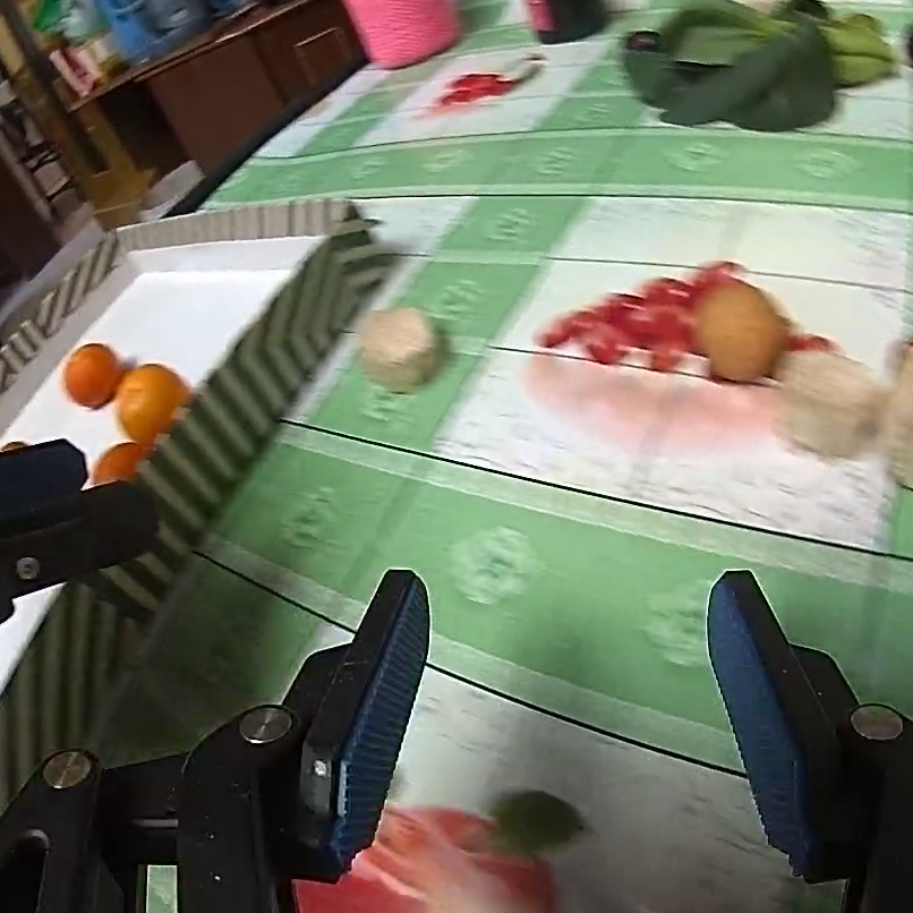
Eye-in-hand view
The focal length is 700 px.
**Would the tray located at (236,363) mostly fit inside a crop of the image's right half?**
no

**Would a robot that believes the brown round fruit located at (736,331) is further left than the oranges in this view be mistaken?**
yes

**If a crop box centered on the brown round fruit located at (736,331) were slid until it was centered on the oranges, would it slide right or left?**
left

